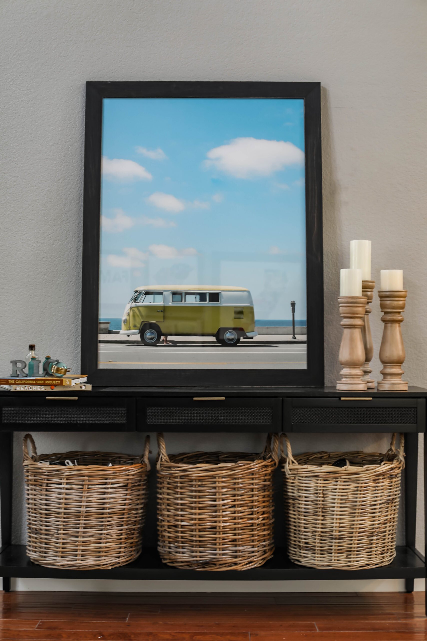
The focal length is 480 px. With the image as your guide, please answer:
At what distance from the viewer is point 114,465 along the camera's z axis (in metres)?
1.77

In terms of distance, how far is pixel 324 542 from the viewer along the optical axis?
1760mm

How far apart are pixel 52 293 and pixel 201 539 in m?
1.21

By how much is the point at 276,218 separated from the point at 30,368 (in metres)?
1.21

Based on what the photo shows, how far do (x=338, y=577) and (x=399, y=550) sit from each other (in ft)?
1.39

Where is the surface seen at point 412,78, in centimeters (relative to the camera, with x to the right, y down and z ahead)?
(89, -109, 214)

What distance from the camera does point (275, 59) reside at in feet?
7.02

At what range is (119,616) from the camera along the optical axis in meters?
1.83

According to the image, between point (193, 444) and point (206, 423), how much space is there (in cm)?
38

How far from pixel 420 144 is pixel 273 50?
0.79 metres

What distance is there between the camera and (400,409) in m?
1.77

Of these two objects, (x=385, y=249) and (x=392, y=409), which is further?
(x=385, y=249)

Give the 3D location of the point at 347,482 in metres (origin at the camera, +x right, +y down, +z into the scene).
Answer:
(0.50, 0.60, 1.75)

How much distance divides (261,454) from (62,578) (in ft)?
3.04

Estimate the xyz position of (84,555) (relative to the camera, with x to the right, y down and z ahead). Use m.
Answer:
(-0.47, 0.86, 1.74)

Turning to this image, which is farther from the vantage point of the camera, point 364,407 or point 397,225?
point 397,225

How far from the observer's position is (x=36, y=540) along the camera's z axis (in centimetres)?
177

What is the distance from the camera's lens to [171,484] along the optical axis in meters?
1.78

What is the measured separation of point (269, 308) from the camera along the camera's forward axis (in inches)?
81.7

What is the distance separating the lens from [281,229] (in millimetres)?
2076

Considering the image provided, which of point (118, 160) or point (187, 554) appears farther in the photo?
point (118, 160)
